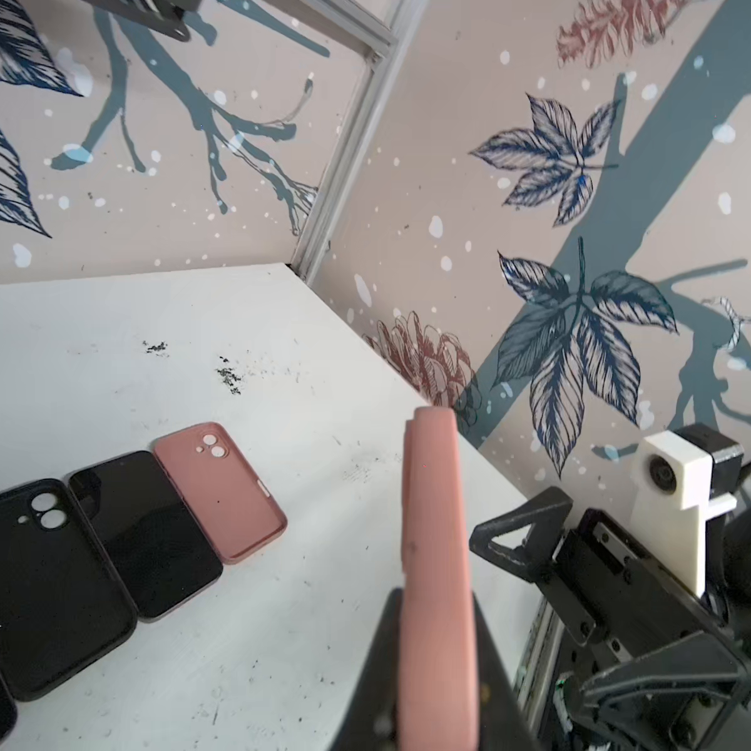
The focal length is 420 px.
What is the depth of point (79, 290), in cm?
53.8
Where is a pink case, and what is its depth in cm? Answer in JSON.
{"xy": [437, 632], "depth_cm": 6.3}
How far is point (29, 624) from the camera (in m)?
0.299
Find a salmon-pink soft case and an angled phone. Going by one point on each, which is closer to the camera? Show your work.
Salmon-pink soft case: pixel (228, 499), depth ≈ 44.2 cm
Angled phone: pixel (166, 561), depth ≈ 36.9 cm
Depths: 36.9 < 44.2
Answer: angled phone
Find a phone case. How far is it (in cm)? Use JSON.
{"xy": [49, 601], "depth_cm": 31.3}
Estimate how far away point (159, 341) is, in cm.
54.7
